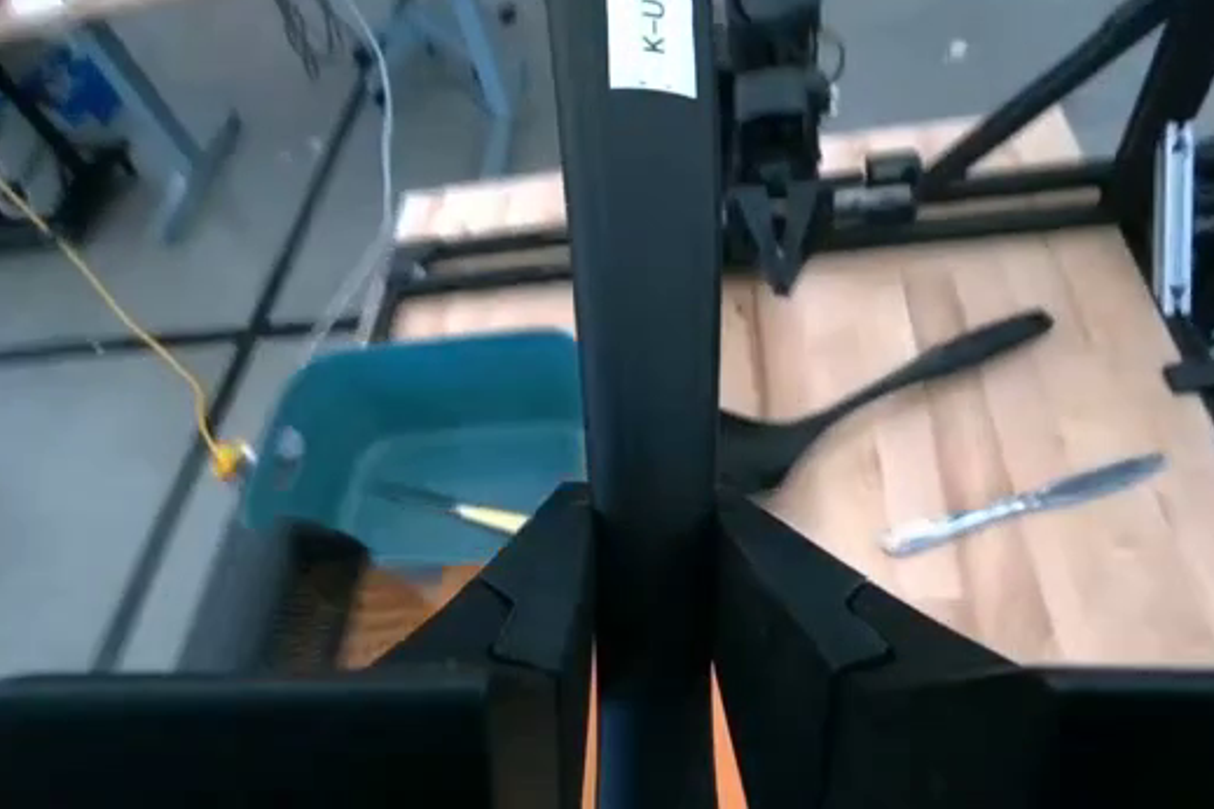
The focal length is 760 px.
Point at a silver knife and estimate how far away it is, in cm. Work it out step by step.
Position in the image: (1084, 485)
Edge pixels: (883, 546), (1163, 463)
Size in pixels = √((1163 - 883)² + (546 - 463)²) = 292 px
Actual size ≈ 21.9 cm
Distance from the camera = focal length · actual size / size in pixels = 760 · 21.9 / 292 = 57.0 cm
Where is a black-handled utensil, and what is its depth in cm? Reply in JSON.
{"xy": [763, 447], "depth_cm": 60.5}
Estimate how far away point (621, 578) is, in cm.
9.3
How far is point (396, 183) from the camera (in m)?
2.52
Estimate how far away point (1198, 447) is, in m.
0.56
